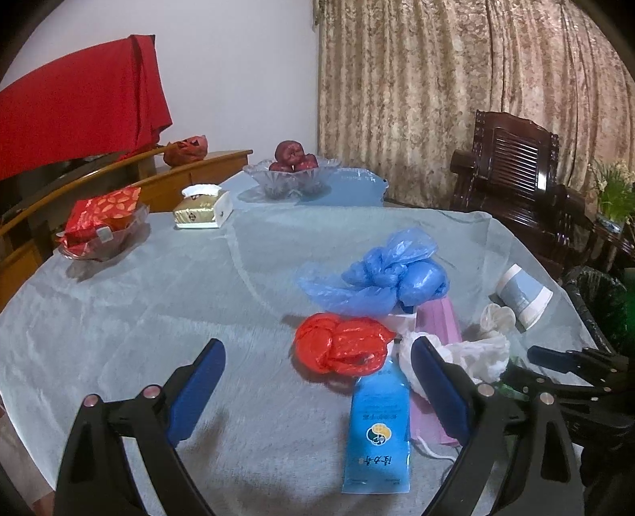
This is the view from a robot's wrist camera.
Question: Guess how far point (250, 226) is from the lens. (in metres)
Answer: About 0.465 metres.

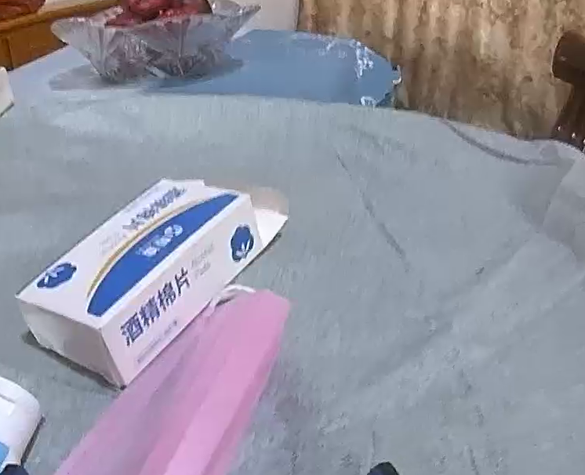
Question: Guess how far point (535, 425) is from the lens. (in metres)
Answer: About 0.169 metres.

